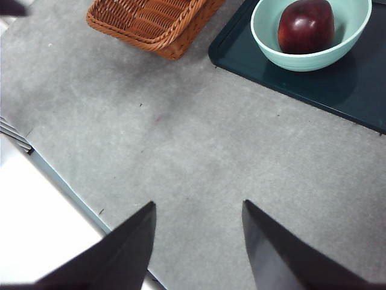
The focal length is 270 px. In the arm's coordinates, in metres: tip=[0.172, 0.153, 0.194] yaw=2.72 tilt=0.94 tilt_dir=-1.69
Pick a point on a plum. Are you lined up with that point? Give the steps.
Plum: at (306, 25)
Spot straight below the gripper: (264, 256)
Error right in the image ≈ 0.079 m
Error up in the image ≈ 0.218 m
Image right, in the arm's axes = (cos(yaw), sin(yaw)) = (cos(2.72), sin(2.72)) = (-0.912, 0.409)
Image up, in the arm's axes = (-sin(yaw), cos(yaw)) = (-0.409, -0.912)
Move = error right × image right + error up × image up = 0.079 × (-0.912, 0.409) + 0.218 × (-0.409, -0.912) = (-0.161, -0.167) m
New position = tip + move = (0.172, 0.153) + (-0.161, -0.167) = (0.011, -0.014) m
Length of the move = √((-0.161)² + (-0.167)²) = 0.232 m
Lined up (within 0.02 m)? 0.232 ≥ 0.02, so no
